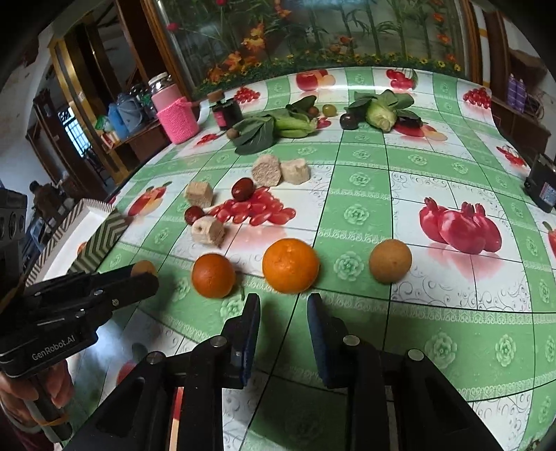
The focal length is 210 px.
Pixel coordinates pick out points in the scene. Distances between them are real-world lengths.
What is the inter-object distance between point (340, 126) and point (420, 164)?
0.484 ft

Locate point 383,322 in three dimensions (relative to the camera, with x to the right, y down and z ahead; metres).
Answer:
(0.061, 0.044, 0.111)

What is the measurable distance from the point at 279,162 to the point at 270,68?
3.809 feet

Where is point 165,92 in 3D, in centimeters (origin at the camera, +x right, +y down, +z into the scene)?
(-25.1, -34.1, 33.1)

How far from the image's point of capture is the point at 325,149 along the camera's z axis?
0.791ft

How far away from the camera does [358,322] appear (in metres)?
0.12

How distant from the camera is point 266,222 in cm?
18.3

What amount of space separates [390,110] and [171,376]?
362mm

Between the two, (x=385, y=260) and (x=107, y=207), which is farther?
(x=107, y=207)

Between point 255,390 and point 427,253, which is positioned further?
point 427,253

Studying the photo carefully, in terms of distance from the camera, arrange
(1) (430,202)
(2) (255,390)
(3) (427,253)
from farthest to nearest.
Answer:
(1) (430,202) → (3) (427,253) → (2) (255,390)

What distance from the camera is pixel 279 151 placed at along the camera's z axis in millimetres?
261

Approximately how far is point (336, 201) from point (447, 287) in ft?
0.38

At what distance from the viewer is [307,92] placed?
39.3 centimetres

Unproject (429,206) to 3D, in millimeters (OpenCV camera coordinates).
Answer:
(130, -35, 152)

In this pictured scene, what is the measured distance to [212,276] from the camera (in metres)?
0.13

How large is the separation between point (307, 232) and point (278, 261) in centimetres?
5.5

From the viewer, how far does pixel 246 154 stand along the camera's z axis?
278mm

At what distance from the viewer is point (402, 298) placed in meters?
0.12

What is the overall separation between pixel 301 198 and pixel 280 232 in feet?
0.14

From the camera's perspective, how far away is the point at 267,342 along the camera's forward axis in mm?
120

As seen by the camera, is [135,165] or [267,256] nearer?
[267,256]

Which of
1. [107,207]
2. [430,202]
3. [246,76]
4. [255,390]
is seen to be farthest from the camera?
[246,76]
